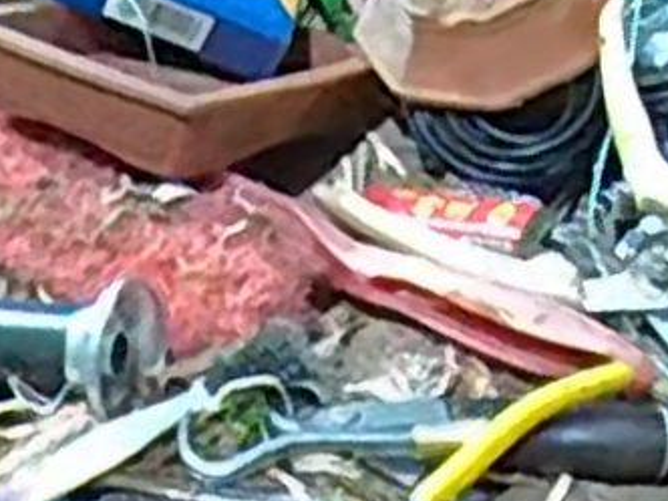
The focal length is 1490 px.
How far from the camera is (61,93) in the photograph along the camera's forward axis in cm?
53.5

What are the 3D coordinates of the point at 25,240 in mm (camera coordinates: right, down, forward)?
(-108, -4, 535)

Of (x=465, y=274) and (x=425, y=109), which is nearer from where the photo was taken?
(x=465, y=274)

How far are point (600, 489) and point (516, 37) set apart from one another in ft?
0.590

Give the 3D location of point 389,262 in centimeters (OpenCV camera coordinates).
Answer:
(2.0, 0.4, 52.4)

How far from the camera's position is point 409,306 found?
52.1 cm

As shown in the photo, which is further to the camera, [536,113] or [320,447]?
[536,113]

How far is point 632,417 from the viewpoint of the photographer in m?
0.467

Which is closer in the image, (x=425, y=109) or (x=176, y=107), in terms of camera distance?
(x=176, y=107)

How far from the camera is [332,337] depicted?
52.7 centimetres

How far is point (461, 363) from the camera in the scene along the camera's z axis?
51.3 centimetres

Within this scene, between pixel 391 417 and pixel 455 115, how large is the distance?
0.156 m

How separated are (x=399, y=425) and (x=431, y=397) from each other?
0.025m

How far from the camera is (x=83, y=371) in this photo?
18.69 inches

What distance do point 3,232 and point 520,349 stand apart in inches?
7.42

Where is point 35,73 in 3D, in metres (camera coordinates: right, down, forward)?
(-0.106, -0.063, 0.539)

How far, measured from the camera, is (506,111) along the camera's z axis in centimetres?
57.6

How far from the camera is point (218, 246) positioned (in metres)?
0.517

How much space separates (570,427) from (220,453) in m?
0.110

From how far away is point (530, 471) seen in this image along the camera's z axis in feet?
1.552

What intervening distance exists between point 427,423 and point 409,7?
0.183 metres
